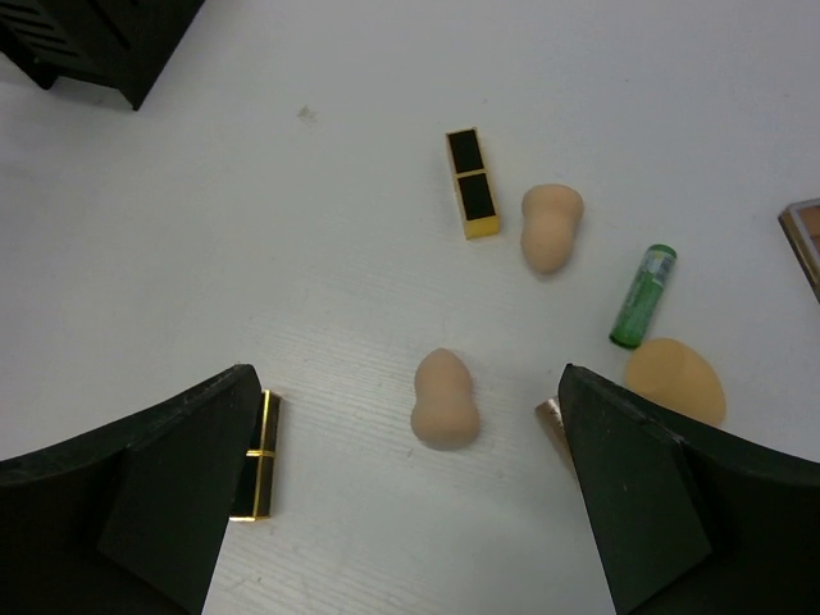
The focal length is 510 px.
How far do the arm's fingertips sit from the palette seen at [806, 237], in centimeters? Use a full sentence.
The gap from the gripper tips to the palette seen at [806, 237] is around 29.6 cm.
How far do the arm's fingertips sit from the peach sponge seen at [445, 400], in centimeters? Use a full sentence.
The gap from the gripper tips to the peach sponge seen at [445, 400] is around 13.4 cm.
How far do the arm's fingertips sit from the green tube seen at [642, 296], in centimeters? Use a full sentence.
The gap from the gripper tips to the green tube seen at [642, 296] is around 20.7 cm.
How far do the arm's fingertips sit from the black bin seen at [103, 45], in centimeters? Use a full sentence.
The gap from the gripper tips to the black bin seen at [103, 45] is around 39.1 cm.
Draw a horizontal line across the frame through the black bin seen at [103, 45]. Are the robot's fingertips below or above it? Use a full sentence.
The robot's fingertips appear below the black bin seen at [103, 45] in the frame.
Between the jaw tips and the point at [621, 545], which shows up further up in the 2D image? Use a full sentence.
The jaw tips are further up in the 2D image.
